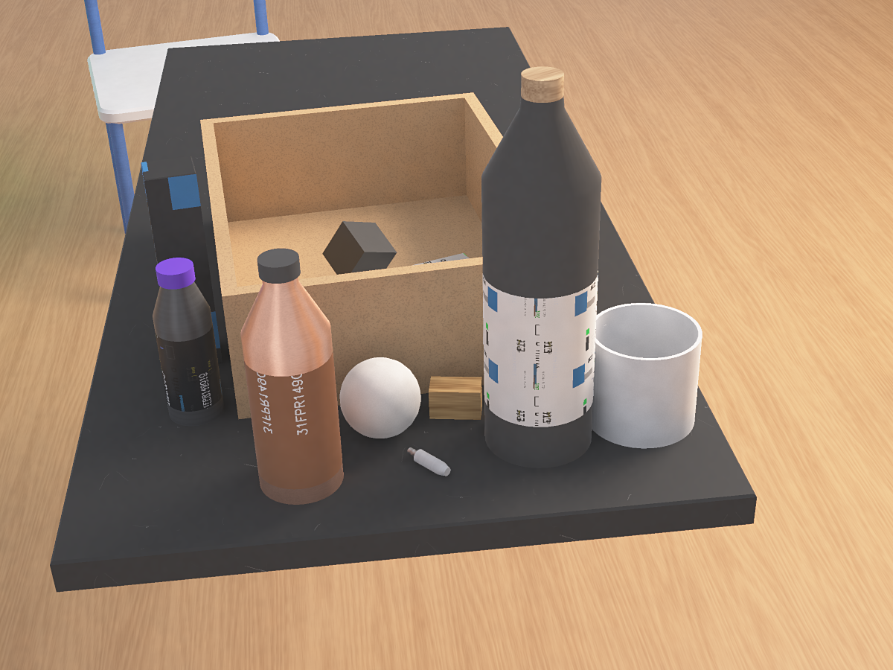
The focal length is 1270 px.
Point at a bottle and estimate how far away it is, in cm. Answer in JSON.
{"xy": [539, 281], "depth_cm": 92.3}
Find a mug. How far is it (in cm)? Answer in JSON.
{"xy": [645, 385], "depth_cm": 99.8}
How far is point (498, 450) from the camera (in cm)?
102.0
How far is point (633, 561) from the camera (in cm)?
205.5
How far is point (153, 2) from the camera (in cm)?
488.5
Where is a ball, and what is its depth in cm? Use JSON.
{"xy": [379, 397], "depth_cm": 100.9}
